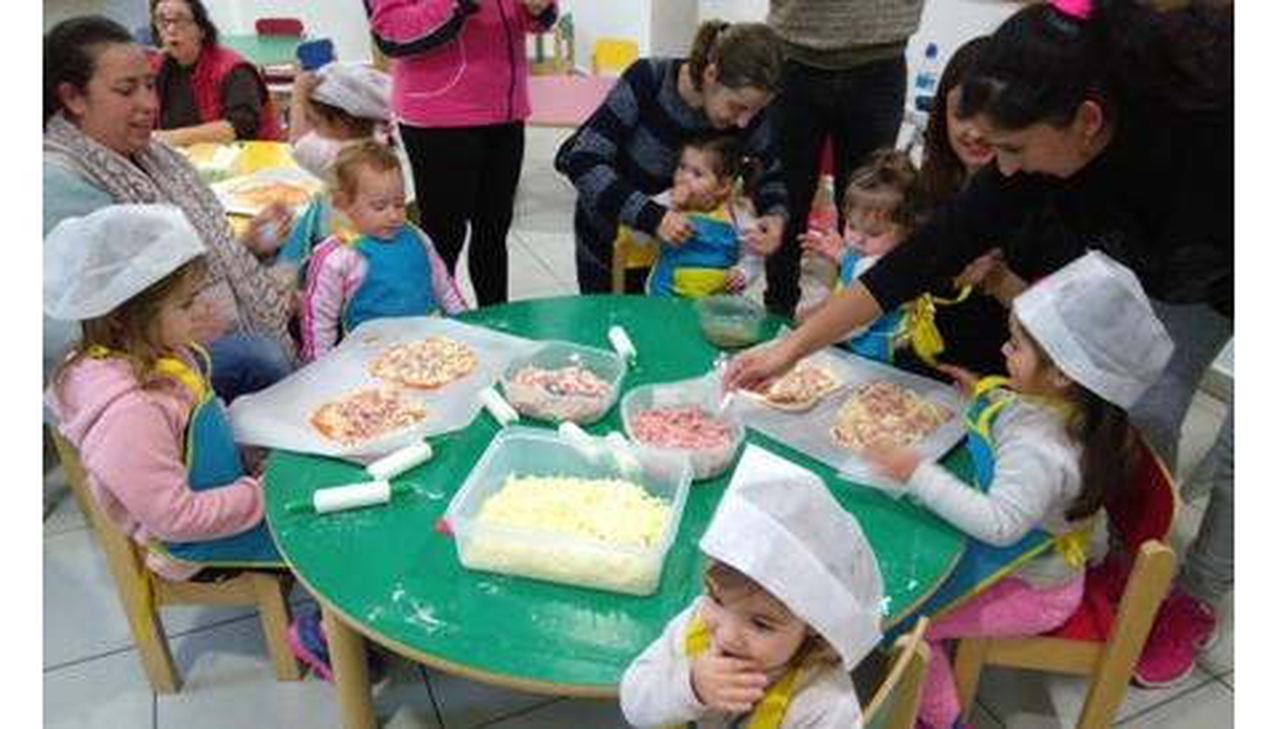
Q: distance from camera to the plastic bowl located at [560, 544]?
1) 498 centimeters
2) 151 centimeters
3) 334 centimeters
4) 225 centimeters
A: 2) 151 centimeters
Q: Taking the white chef hat located at [799, 549] as the reference, how far behind it is the child wearing chef hat located at [150, 392] in depth?
1) 54 centimeters
2) 114 centimeters
A: 1) 54 centimeters
Q: How far away does the white rolling pin located at [347, 498] sit from the point where this was shot?
1) 164 centimeters
2) 94 centimeters
A: 1) 164 centimeters
Q: Is the distance from the camera to the spot at pixel [1052, 578] smaller than the distance from the camera to the spot at pixel [371, 219]?
1) Yes
2) No
A: 1) Yes
